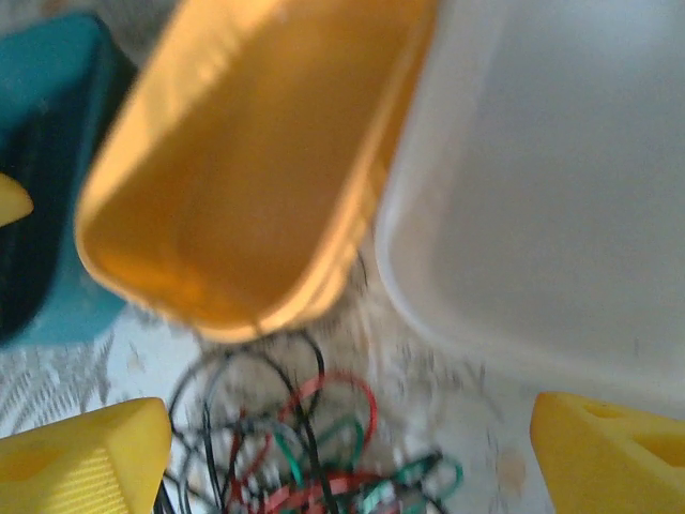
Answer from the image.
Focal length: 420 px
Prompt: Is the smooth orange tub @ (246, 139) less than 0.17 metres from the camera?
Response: No

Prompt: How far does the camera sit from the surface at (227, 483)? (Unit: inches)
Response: 9.0 inches

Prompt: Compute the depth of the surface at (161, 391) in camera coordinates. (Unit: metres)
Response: 0.265 metres

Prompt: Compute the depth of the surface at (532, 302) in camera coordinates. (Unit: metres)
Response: 0.208 metres

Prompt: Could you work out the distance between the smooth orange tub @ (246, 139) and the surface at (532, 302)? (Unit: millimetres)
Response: 212 millimetres

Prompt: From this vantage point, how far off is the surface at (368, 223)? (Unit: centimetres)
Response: 24.8 centimetres

